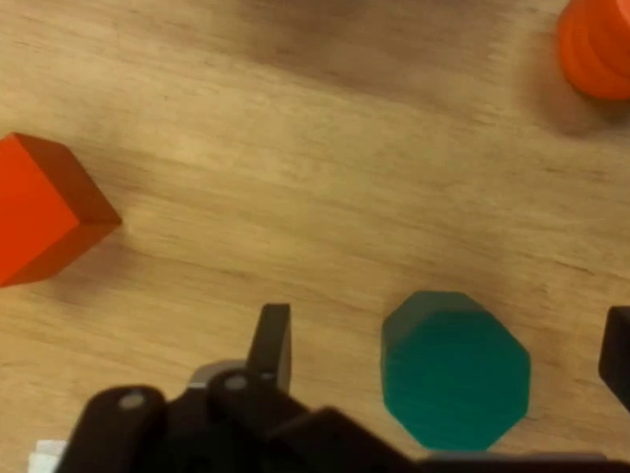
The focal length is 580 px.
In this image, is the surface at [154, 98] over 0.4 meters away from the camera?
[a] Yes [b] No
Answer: b
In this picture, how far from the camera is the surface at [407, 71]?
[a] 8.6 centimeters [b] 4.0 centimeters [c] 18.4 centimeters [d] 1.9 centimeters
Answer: c
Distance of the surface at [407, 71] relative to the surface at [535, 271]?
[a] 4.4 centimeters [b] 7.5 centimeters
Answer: b
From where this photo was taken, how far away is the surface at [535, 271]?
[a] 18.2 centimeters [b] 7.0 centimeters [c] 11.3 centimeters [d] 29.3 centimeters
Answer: a
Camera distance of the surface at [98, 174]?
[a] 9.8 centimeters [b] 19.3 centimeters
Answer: b
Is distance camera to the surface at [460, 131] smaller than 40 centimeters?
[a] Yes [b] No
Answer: a
